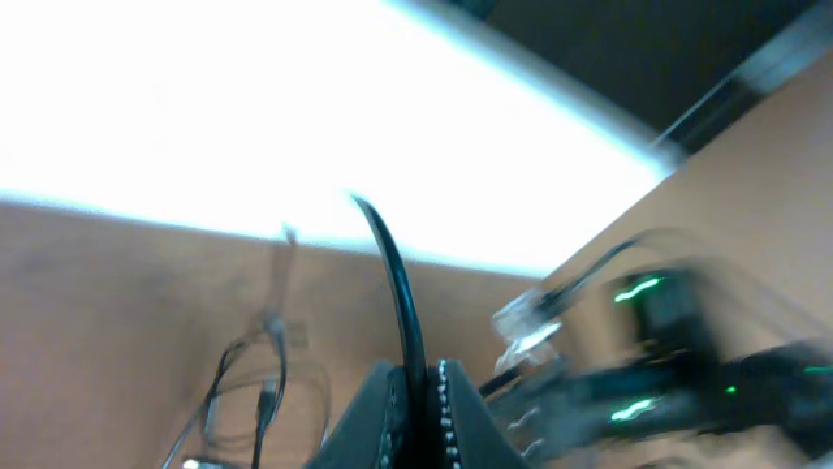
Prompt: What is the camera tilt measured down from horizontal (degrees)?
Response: approximately 35 degrees

